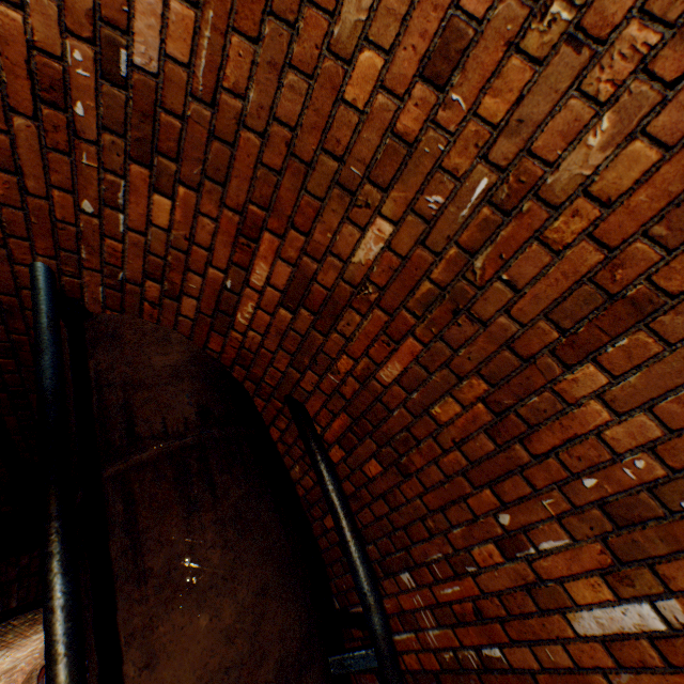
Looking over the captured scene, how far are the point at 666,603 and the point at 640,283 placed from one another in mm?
944

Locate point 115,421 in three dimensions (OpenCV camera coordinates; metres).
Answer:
(-1.08, 0.38, 1.64)

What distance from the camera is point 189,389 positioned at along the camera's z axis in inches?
69.8

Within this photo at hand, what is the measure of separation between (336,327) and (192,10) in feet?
3.75

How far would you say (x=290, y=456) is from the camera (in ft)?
7.44

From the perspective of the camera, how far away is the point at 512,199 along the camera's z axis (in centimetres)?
102

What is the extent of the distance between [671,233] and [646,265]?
87mm

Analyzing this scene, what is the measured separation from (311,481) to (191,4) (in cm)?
229

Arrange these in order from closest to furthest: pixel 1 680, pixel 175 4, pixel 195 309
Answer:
pixel 175 4 < pixel 195 309 < pixel 1 680

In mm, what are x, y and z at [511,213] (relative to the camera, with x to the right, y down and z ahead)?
(512, -389, 1033)

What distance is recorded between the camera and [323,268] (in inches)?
56.4

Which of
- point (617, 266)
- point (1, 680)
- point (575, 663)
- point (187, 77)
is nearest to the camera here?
point (617, 266)

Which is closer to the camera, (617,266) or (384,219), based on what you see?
(617,266)

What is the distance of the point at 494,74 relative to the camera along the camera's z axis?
2.98ft

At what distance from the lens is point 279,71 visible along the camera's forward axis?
3.49 feet

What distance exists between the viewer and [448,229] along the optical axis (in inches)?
45.1

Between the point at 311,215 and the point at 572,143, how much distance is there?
84 cm

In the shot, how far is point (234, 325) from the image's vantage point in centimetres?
180

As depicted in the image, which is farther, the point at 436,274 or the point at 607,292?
the point at 436,274

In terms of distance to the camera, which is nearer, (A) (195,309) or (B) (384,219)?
(B) (384,219)

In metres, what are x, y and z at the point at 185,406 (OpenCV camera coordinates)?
(-0.78, 0.32, 1.71)

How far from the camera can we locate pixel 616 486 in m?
1.06

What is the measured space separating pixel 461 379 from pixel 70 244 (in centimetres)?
182
